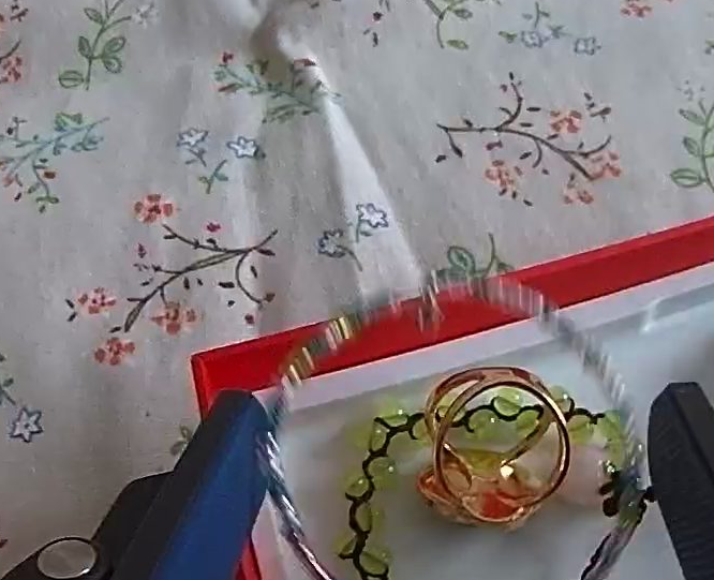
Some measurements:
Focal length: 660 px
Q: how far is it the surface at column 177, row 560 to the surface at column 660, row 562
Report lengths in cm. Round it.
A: 9 centimetres
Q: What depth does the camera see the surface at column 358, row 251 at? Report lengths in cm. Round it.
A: 21 centimetres
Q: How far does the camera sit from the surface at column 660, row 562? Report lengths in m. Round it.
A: 0.13 metres
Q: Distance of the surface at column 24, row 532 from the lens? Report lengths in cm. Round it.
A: 17 centimetres
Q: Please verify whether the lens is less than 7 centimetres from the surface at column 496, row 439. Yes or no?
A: No
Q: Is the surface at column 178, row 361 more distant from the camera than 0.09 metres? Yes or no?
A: Yes
